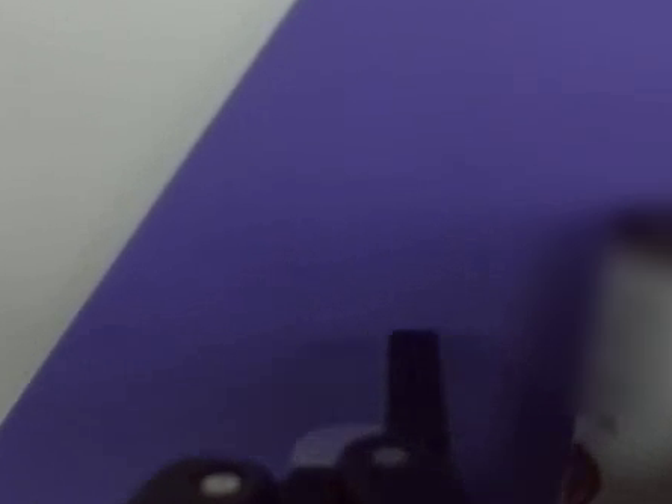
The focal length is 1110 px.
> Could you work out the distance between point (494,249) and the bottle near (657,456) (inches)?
Roughly 1.6 in.
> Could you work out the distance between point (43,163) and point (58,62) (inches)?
Roughly 0.7 in.
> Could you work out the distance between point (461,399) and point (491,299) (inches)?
Roughly 0.7 in.
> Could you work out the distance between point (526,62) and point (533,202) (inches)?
Roughly 0.9 in.
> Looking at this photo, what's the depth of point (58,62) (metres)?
Roughly 0.184 m.
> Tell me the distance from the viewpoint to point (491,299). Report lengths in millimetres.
Roughly 180 mm.
